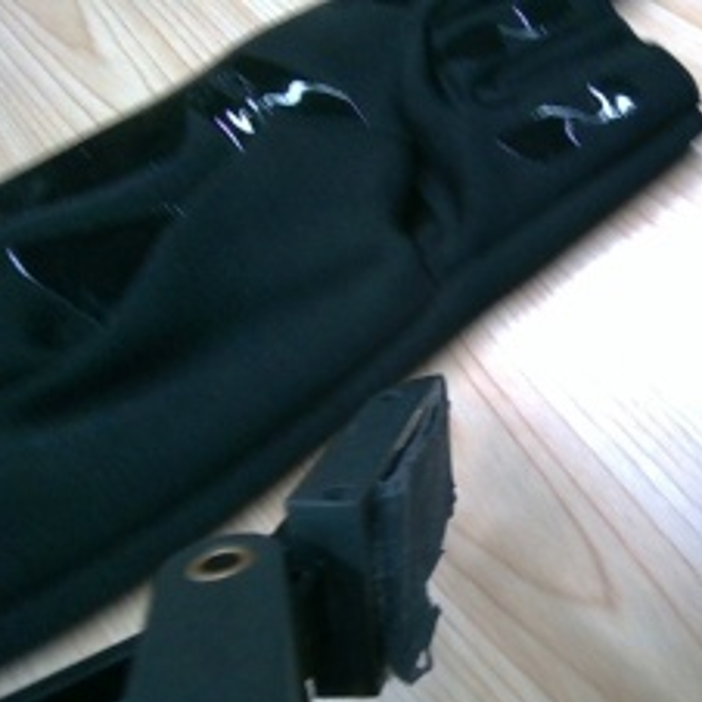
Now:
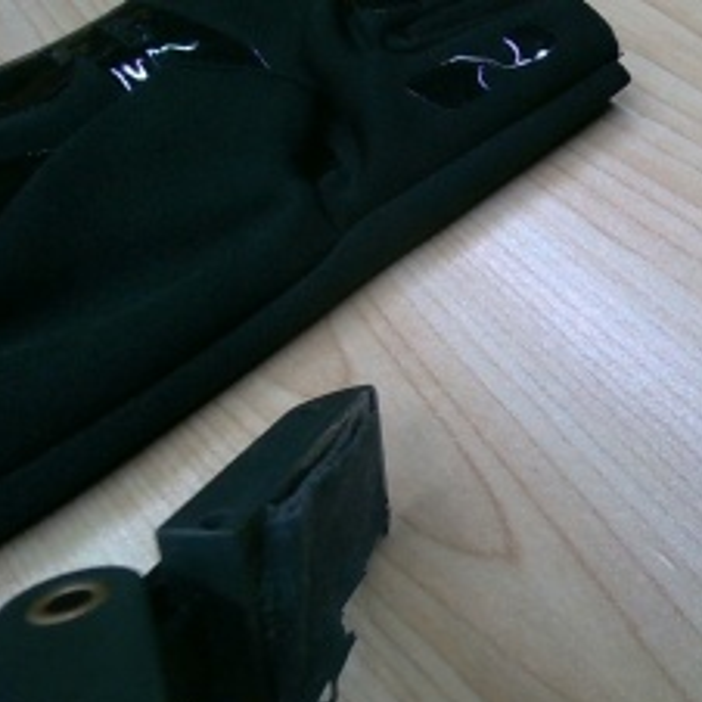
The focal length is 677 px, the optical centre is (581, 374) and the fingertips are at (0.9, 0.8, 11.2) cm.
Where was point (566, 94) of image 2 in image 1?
[648, 144]
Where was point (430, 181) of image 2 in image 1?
[518, 231]
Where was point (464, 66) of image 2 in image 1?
[552, 121]
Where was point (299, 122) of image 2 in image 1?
[398, 177]
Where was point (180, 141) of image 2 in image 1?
[290, 199]
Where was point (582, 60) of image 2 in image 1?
[664, 111]
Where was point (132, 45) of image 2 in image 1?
[238, 99]
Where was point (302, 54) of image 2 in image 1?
[397, 106]
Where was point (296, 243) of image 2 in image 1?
[399, 297]
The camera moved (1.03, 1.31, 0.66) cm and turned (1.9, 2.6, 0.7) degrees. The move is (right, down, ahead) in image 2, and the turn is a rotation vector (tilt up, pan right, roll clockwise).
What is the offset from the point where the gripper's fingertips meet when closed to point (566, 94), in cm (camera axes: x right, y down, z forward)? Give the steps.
Same point in image 1: (648, 144)
Lens distortion: small
Without the rotation = (648, 144) rotated by (-1.9, -2.6, -0.7) degrees = (614, 169)
Disparity in y = 169 - 94 = 75 px
Pixels from centre = 169 - 374 = -205 px
Depth = (focal length × move down - pixels from centre × move ahead) / disparity = (677 × 1.31 - (-205) × 0.66) / 75 = (886.87 - (-135.3)) / 75 = 1022.17 / 75 = 13.6 cm
Right of the camera = (x - centre x) × depth / focal length = (566 - 581) × 13.6 / 677 = -0.3 cm
Down from the camera = (y - centre y) × depth / focal length = (94 - 374) × 13.6 / 677 = -5.6 cm
Offset = (right, down, depth) - fingertips = (-0.3, -5.6, 13.6) - (0.9, 0.8, 11.2) = (-1.2, -6.4, 2.4) cm
Is that point where the fingertips would close? no
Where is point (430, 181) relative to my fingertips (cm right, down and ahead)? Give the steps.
Same point in image 1: (518, 231)
Lens distortion: small
Without the rotation = (518, 231) rotated by (-1.9, -2.6, -0.7) degrees = (486, 255)
Disparity in y = 255 - 181 = 74 px
Pixels from centre = 255 - 374 = -119 px
Depth = (focal length × move down - pixels from centre × move ahead) / disparity = (677 × 1.31 - (-119) × 0.66) / 74 = (886.87 - (-78.54)) / 74 = 965.41 / 74 = 13.0 cm
Right of the camera = (x - centre x) × depth / focal length = (430 - 581) × 13.0 / 677 = -2.9 cm
Down from the camera = (y - centre y) × depth / focal length = (181 - 374) × 13.0 / 677 = -3.7 cm
Offset = (right, down, depth) - fingertips = (-2.9, -3.7, 13.0) - (0.9, 0.8, 11.2) = (-3.8, -4.5, 1.8) cm
Is that point where the fingertips would close? no
